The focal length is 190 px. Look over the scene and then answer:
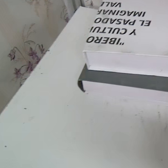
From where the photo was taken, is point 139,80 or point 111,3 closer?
point 139,80

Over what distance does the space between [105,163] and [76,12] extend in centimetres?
38.6

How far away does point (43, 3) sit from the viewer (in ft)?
1.647

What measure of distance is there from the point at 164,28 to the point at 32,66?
1.079ft

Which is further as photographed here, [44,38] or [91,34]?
[44,38]

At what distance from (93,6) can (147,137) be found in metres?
0.422

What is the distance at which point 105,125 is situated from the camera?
1.045ft

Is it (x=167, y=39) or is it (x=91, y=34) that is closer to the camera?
(x=167, y=39)

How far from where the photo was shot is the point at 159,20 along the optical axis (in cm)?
32.0

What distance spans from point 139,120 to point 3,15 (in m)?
0.318

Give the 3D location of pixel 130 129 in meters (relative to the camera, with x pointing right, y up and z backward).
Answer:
(0.077, -0.071, -0.302)

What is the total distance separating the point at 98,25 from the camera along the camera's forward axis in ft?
1.143

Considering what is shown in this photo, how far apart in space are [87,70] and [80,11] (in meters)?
0.242

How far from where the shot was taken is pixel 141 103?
32.5cm

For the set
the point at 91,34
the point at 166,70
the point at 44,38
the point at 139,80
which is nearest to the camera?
the point at 166,70

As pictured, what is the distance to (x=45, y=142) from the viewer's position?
0.328m

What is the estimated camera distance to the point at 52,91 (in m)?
0.386

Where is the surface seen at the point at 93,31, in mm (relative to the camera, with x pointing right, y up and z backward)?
(20, 86, -341)

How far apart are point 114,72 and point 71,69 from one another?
113mm

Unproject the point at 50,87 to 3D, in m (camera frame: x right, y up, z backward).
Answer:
(-0.058, -0.006, -0.395)

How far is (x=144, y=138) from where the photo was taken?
11.29 inches

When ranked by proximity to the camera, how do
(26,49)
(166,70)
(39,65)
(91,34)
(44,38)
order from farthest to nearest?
(44,38) > (26,49) > (39,65) > (91,34) > (166,70)

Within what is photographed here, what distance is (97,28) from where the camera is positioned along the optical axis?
34.3cm
